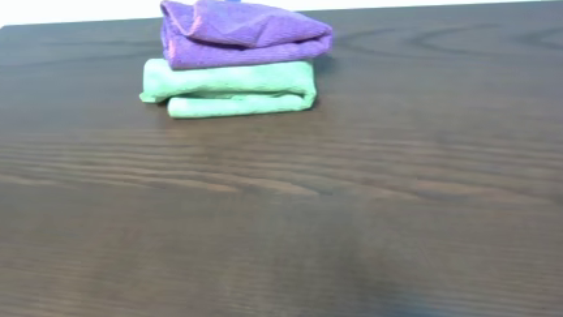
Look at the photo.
1. Quick one: is the purple cloth at column 218, row 33 under 0.03 meters wide?
A. Yes B. No
B.
2. What's the real length of the purple cloth at column 218, row 33, longest dimension?
A. 0.03 meters B. 0.07 meters C. 0.15 meters D. 0.01 meters
C.
3. I'd like the distance from the camera to the purple cloth at column 218, row 33.
A. 0.21 meters B. 0.37 meters C. 0.12 meters D. 0.07 meters
B.
